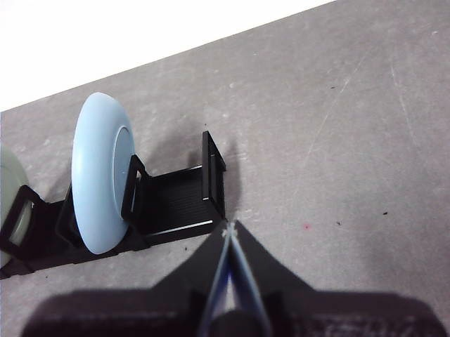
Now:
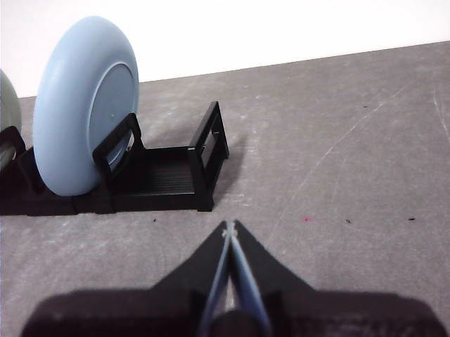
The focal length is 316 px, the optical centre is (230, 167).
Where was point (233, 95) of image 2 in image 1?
[207, 86]
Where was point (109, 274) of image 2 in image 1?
hidden
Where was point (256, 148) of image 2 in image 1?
[248, 154]
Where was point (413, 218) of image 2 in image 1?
[386, 212]
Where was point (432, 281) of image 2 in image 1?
[405, 268]
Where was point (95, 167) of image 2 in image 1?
[124, 221]
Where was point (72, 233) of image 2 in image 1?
[122, 274]
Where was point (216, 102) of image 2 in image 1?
[206, 132]
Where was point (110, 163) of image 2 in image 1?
[132, 209]
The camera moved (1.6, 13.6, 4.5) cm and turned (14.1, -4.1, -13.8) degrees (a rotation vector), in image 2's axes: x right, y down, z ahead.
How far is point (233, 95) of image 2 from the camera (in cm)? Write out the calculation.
Same point in image 1: (207, 86)
Lens distortion: small
Corrected for the turn = (207, 86) rotated by (-14.1, 4.1, 13.8) degrees = (240, 164)
Shift in y = 164 - 95 = 69 px
Pixels from centre = 164 - 167 = -3 px
Depth = (focal length * move down - pixels from centre * move ahead) / shift = (316 * 13.6 - (-3) * 4.5) / 69 = (4297.6 - (-13.5)) / 69 = 4311.1 / 69 = 62.5 cm
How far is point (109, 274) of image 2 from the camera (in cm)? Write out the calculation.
Same point in image 1: hidden, so can't triangulate
Estimated depth ≈ 29.0 cm
